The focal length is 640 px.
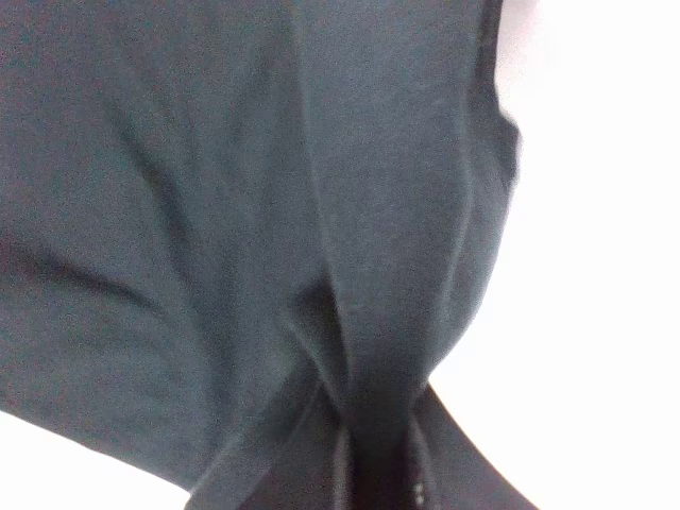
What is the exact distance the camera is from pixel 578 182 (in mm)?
292

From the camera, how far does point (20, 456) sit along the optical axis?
337mm

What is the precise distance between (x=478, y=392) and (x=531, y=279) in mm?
58

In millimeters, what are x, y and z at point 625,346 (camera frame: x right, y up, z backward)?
(130, -43, -296)

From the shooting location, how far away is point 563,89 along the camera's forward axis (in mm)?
290

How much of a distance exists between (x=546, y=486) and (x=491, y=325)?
0.261ft

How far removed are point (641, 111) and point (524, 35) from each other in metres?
0.061

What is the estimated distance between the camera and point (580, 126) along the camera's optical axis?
0.952 feet

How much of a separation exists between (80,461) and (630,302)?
11.13 inches

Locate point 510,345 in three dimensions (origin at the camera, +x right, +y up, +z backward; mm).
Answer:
(80, -44, -301)

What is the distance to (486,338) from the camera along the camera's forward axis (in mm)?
303

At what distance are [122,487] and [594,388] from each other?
23.6 centimetres

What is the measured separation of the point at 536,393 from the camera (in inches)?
11.87

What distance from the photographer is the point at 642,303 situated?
0.963 ft

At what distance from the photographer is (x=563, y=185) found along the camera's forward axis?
293 mm

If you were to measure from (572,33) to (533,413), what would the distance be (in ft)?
0.565

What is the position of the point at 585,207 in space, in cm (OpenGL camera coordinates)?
(11.1, 2.0, -29.3)

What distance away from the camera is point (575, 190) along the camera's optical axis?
0.961ft
